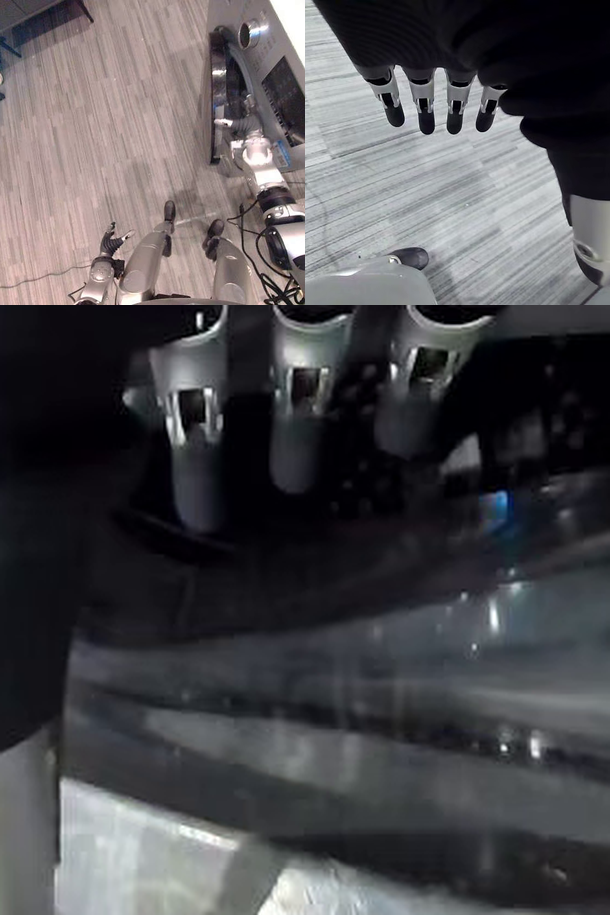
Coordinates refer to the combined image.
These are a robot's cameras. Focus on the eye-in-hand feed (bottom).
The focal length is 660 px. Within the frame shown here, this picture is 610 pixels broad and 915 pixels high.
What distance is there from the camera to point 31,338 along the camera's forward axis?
0.045 m

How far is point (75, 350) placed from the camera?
0.049 m

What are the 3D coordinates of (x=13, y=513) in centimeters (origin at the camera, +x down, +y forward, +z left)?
(-0.8, 5.3, 2.4)

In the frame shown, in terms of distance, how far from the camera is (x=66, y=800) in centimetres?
15.7

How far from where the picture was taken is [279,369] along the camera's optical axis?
0.473 ft

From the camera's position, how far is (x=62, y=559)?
59mm

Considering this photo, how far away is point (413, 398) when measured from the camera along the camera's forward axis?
0.482 ft

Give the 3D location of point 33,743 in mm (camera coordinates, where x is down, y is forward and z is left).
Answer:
(14, 65, 27)

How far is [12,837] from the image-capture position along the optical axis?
0.065 meters

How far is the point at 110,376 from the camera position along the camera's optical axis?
0.182 ft

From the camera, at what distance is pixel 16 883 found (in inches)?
2.63

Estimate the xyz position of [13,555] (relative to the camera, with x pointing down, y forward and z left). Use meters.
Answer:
(-0.005, 0.054, 0.025)
